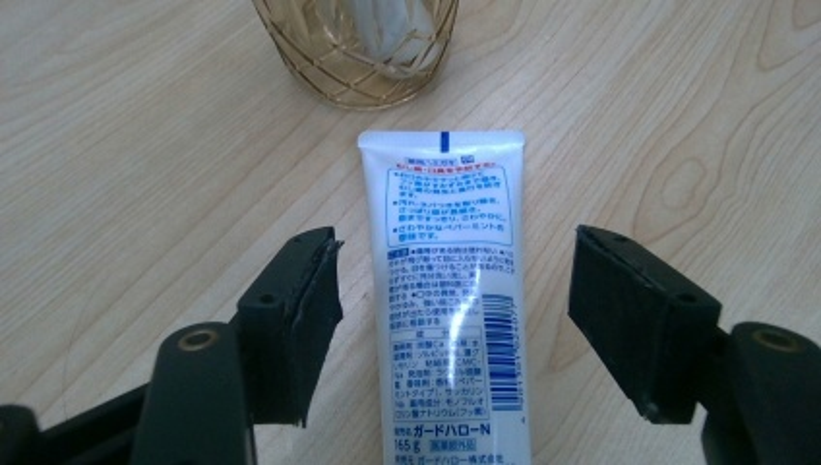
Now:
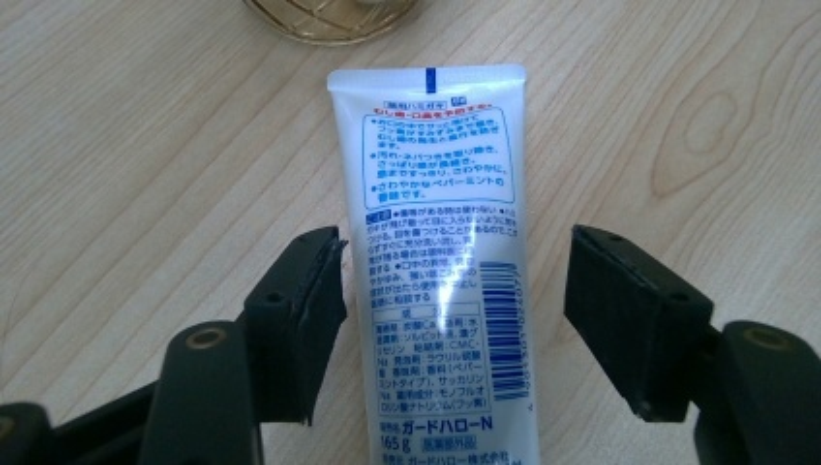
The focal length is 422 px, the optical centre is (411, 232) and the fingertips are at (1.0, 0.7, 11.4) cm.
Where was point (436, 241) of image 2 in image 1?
[446, 275]
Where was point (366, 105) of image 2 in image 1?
[390, 160]
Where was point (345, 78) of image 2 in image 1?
[373, 138]
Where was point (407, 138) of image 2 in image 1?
[424, 189]
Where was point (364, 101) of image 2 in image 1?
[388, 157]
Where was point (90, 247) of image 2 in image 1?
[148, 271]
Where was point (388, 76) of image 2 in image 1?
[408, 137]
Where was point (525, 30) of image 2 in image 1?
[525, 101]
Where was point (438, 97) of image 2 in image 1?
[450, 156]
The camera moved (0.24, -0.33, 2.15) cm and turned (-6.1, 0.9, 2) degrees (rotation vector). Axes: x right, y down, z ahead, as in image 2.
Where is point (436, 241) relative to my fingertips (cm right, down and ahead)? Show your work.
In image 1: (446, 275)
Lens distortion: small
Corrected for the turn = (446, 275) rotated by (6.1, -0.9, -2) degrees = (440, 229)
Disparity in y = 229 - 241 = -12 px
Pixels from centre = 229 - 232 = -3 px
Depth = (focal length · move down - pixels from centre · move ahead) / disparity = (422 · (-0.33) - (-3) · 2.15) / (-12) = (-139.26 - (-6.45)) / (-12) = -132.81 / (-12) = 11.1 cm
Right of the camera = (x - centre x) · depth / focal length = (436 - 411) · 11.1 / 422 = 0.7 cm
Down from the camera = (y - centre y) · depth / focal length = (241 - 232) · 11.1 / 422 = 0.2 cm
From the fingertips = (right, down, depth) - fingertips = (0.7, 0.2, 11.1) - (1.0, 0.7, 11.4) = (-0.3, -0.5, -0.3) cm
Would the fingertips close on that exact spot? yes
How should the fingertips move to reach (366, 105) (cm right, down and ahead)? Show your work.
In image 1: (390, 160)
Lens distortion: small
Corrected for the turn = (390, 160) rotated by (6.1, -0.9, -2) degrees = (379, 114)
Disparity in x = 379 - 366 = 13 px
Pixels from centre = 379 - 411 = -32 px
Depth = (focal length · move right - pixels from centre · move ahead) / disparity = (422 · 0.24 - (-32) · 2.15) / 13 = (101.28 - (-68.8)) / 13 = 170.08 / 13 = 13.1 cm
Right of the camera = (x - centre x) · depth / focal length = (366 - 411) · 13.1 / 422 = -1.4 cm
Down from the camera = (y - centre y) · depth / focal length = (105 - 232) · 13.1 / 422 = -3.9 cm
From the fingertips = (right, down, depth) - fingertips = (-1.4, -3.9, 13.1) - (1.0, 0.7, 11.4) = (-2.4, -4.6, 1.7) cm
Would the fingertips close on that exact spot? no
